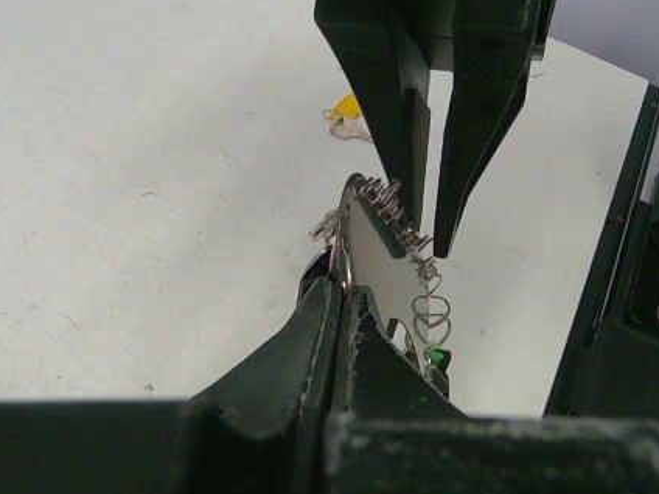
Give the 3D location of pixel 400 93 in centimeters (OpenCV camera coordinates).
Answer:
(2.4, -5.2, 20.3)

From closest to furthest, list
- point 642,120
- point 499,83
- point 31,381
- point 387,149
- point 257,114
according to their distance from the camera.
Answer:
1. point 499,83
2. point 387,149
3. point 31,381
4. point 257,114
5. point 642,120

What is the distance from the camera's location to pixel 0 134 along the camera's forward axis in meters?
0.478

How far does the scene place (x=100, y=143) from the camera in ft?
1.595

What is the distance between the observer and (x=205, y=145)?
0.502m

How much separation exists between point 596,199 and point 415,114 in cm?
37.7

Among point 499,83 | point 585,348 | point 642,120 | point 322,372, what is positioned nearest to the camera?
point 322,372

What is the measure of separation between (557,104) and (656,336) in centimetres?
26.7

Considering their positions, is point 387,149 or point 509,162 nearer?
point 387,149

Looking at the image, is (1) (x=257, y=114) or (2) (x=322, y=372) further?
(1) (x=257, y=114)

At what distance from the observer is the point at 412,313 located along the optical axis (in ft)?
0.762

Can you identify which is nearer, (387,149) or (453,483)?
(453,483)

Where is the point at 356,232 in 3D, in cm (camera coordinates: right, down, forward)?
(0.7, -0.4, 15.8)

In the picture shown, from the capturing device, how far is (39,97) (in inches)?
20.01

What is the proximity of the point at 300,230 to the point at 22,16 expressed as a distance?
34.4cm

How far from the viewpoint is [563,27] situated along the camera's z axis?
719 millimetres

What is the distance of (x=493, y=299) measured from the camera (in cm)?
45.0

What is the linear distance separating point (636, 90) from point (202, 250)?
0.505 m

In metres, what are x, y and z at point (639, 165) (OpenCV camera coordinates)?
(0.301, -0.079, 0.571)

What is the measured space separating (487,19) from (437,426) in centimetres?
15.3

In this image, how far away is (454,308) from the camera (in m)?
0.440

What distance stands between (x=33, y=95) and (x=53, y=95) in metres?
0.015

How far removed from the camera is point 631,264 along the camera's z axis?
48.6cm
